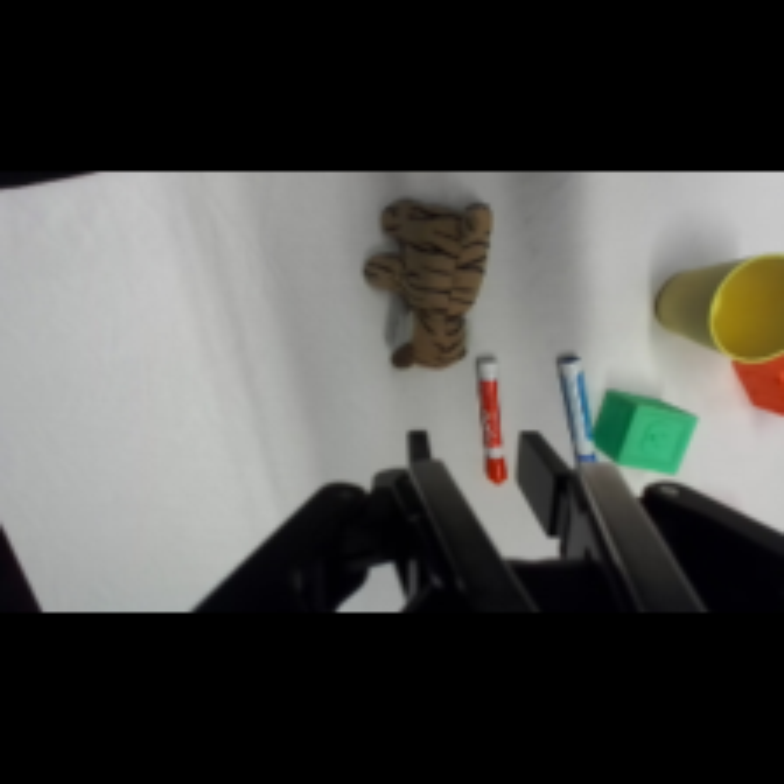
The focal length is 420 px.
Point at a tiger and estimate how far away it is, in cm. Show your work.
Location: (439, 267)
Edges: (423, 366), (430, 209)
Size in pixels = sqrt((430 - 423)^2 + (366 - 209)^2) = 157 px
Physical size ≈ 12.7 cm
Depth = focal length * physical size / size in pixels = 420 * 12.7 / 157 = 34.0 cm
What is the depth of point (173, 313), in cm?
37.5
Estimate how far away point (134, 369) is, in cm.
38.7
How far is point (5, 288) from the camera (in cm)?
36.6
